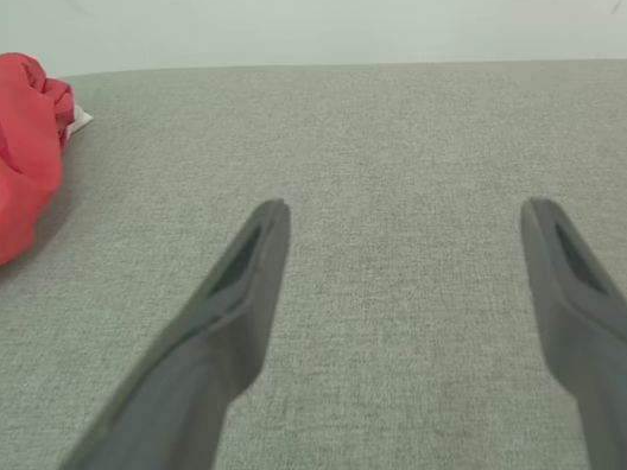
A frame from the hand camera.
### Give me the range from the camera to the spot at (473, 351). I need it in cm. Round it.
~21 cm.

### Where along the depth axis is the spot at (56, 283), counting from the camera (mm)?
~274 mm.

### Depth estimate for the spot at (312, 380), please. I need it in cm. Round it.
~22 cm.

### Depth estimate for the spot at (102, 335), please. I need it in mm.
~246 mm.

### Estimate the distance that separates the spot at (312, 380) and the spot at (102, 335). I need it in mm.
~90 mm.

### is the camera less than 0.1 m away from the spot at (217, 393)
Yes.

